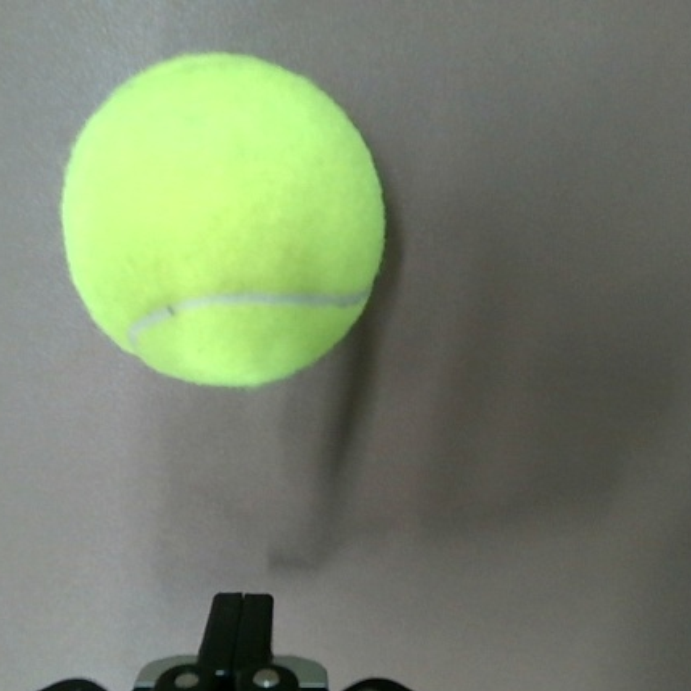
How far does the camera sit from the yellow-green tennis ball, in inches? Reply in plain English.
The yellow-green tennis ball sits about 4.7 inches away.

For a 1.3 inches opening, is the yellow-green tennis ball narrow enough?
no

